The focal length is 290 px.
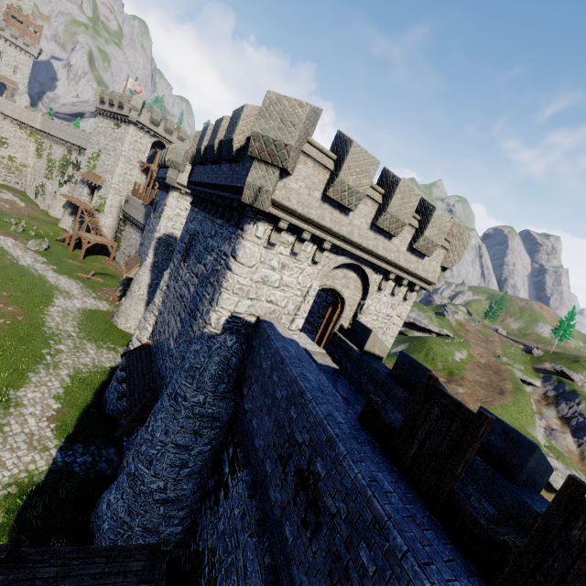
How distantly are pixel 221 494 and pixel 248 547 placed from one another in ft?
9.20

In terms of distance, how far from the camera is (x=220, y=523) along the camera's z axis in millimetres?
9320

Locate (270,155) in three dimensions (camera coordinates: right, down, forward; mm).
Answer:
(-656, -4027, 8562)

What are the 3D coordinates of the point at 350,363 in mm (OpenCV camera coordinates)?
(2271, 2815, 11625)

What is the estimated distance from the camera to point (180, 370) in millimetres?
10500

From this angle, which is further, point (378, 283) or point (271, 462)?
point (378, 283)

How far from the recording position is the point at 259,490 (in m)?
7.06

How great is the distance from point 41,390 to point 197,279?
12.9 m

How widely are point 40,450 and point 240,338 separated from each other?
11.6 meters

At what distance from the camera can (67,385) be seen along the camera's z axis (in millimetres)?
18109

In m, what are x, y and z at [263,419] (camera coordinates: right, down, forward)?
(-0.80, 3.40, 7.86)

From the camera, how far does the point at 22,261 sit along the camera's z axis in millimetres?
32219

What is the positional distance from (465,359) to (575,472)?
68.1 feet

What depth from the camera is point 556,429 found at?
39969mm

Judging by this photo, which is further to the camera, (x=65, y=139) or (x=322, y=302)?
(x=65, y=139)

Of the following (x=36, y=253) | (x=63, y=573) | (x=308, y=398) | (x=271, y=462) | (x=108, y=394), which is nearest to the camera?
(x=308, y=398)

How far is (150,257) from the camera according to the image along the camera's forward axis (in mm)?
26828

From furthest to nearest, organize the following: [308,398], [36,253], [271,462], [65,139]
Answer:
[65,139] → [36,253] → [271,462] → [308,398]

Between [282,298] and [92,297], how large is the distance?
94.7 feet

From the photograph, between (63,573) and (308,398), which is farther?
(63,573)

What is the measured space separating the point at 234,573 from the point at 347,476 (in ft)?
19.0

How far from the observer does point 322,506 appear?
16.3 feet

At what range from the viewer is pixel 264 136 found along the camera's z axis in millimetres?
8422
